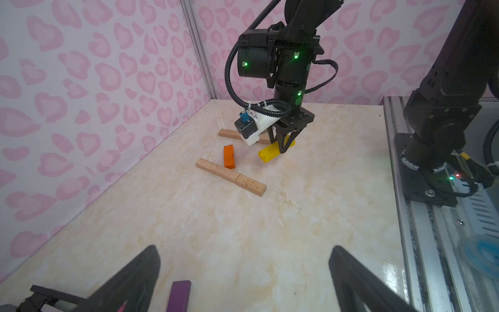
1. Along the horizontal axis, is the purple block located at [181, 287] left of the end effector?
yes
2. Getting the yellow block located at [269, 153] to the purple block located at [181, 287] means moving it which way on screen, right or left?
left
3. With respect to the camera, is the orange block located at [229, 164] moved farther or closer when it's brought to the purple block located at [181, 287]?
closer
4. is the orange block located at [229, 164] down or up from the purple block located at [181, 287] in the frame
up
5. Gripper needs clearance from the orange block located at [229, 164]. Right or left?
right
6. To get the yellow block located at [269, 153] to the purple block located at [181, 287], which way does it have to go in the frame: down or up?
down
